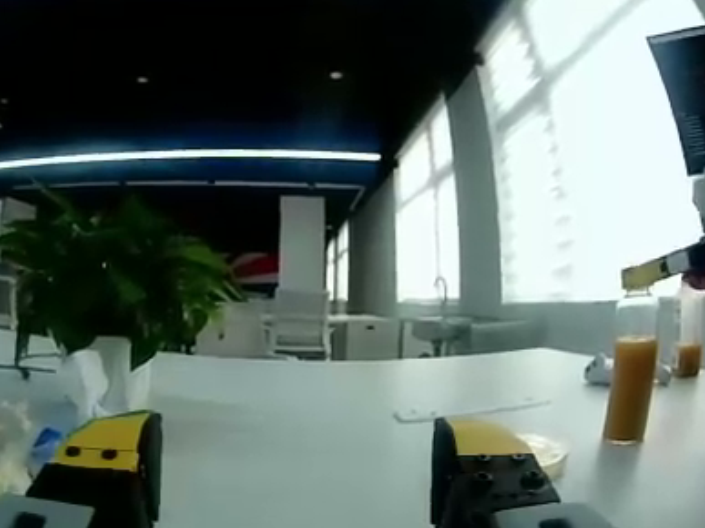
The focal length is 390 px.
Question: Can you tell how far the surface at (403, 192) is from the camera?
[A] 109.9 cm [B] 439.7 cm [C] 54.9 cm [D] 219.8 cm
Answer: B

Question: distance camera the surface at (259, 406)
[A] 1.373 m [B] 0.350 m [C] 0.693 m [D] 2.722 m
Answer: C

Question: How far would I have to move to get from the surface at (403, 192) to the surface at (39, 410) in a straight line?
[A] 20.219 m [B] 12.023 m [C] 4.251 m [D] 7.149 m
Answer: C

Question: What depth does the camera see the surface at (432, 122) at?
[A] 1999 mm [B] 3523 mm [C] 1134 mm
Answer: B

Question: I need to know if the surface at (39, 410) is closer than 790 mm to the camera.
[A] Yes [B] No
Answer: A

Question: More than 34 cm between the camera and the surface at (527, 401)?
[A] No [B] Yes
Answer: B

